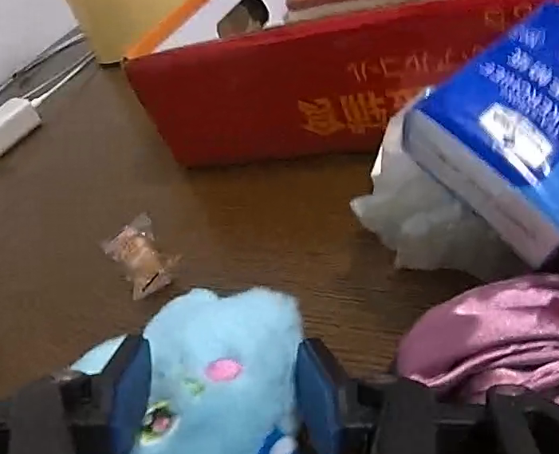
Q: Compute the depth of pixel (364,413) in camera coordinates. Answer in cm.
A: 9.6cm
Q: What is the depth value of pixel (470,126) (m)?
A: 0.145m
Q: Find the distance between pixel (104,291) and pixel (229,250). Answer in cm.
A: 6.4cm
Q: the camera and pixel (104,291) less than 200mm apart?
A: no
